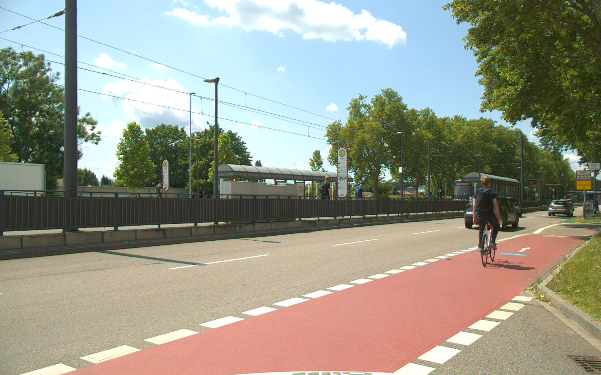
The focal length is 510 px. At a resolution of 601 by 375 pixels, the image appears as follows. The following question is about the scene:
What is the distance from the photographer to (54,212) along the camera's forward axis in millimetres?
11759

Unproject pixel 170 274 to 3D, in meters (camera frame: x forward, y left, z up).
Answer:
(8.95, 2.39, -1.52)

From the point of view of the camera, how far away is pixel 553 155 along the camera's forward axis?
74859 millimetres

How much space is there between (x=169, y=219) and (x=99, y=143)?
48.8 metres

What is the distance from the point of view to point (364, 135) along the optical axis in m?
76.1

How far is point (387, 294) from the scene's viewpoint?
751 centimetres

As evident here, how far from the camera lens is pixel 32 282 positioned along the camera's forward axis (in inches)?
312

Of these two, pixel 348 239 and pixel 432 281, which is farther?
pixel 348 239

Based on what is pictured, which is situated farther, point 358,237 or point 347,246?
point 358,237

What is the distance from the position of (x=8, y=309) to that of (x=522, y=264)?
31.6 feet

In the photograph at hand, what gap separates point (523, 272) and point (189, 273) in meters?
6.43

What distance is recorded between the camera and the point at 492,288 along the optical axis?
8.12m

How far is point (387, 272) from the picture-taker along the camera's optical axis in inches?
381

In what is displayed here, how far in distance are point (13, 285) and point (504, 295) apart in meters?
7.49

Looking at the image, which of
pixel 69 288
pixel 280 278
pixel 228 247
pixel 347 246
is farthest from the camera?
pixel 347 246

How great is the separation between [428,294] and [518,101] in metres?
22.6

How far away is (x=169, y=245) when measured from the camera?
13.7 meters

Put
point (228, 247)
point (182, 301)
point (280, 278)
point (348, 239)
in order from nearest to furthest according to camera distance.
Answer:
1. point (182, 301)
2. point (280, 278)
3. point (228, 247)
4. point (348, 239)

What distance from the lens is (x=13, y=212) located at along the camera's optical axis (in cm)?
1101

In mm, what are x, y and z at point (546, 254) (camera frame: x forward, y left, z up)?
(12797, -6089, -1700)

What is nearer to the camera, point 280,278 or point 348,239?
point 280,278

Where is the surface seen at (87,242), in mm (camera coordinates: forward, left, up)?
(12255, 5280, -1354)

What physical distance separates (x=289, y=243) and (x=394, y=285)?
6821 millimetres
